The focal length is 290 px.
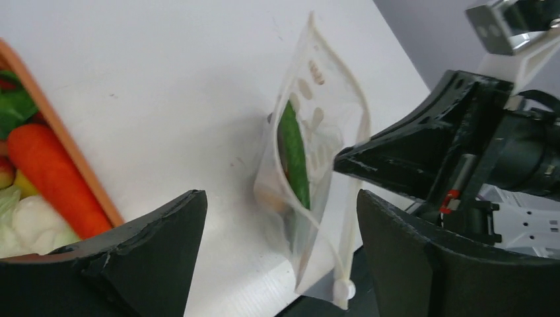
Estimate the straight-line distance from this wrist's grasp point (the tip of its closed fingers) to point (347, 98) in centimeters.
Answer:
12.5

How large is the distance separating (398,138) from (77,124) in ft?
1.390

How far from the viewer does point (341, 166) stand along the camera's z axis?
0.242 m

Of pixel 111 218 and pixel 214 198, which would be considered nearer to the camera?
pixel 111 218

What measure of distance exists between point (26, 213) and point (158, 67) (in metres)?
0.290

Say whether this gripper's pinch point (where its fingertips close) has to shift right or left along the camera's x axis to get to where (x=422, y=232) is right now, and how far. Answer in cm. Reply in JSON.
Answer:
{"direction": "right", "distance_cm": 4.5}

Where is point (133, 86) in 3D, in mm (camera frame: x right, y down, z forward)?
(-230, -114, 439)

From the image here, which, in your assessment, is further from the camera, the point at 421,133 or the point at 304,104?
the point at 304,104

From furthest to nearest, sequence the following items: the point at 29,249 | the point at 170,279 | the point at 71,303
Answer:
the point at 29,249 > the point at 170,279 > the point at 71,303

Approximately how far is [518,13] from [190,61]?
43.6 cm

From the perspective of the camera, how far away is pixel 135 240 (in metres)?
0.082

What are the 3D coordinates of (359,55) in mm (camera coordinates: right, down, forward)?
(166, -224, 607)

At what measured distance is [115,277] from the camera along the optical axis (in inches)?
2.76

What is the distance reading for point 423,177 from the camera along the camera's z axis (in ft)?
0.717

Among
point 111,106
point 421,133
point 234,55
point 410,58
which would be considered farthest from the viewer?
point 410,58

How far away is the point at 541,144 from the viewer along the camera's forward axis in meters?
0.194

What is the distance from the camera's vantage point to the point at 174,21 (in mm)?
487

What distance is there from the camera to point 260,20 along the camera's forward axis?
1.787 ft

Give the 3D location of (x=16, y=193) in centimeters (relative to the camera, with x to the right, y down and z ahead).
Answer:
(-24.3, 3.1, 25.9)

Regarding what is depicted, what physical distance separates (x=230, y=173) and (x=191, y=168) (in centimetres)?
6.0

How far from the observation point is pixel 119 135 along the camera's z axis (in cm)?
41.7

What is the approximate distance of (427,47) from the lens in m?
0.646

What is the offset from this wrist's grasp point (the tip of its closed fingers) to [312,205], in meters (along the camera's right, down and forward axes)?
(0.028, 0.021, 0.098)

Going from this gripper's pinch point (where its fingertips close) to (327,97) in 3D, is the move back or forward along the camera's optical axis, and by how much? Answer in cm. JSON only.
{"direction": "forward", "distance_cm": 9.2}

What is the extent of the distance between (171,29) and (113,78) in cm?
13.0

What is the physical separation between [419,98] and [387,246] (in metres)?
0.625

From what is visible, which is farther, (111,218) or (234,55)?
(234,55)
